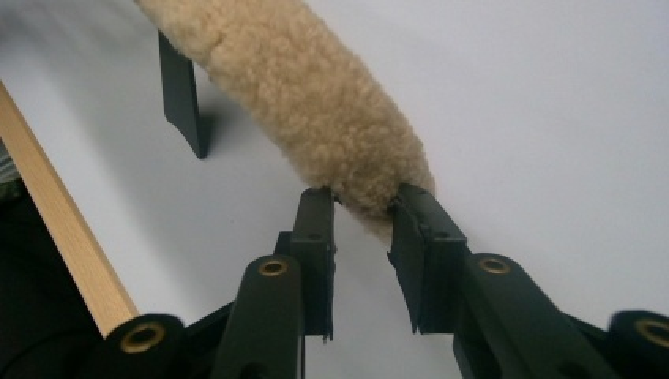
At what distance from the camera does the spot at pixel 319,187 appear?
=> 9.2 cm
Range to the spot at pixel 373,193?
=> 9.3 cm
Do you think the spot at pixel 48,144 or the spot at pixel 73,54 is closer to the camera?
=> The spot at pixel 48,144
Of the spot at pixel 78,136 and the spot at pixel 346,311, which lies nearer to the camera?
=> The spot at pixel 346,311
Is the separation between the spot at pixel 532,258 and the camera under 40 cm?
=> Yes
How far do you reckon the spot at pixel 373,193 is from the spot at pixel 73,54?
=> 30.9 cm
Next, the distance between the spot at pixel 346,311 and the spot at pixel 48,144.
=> 22.9 cm
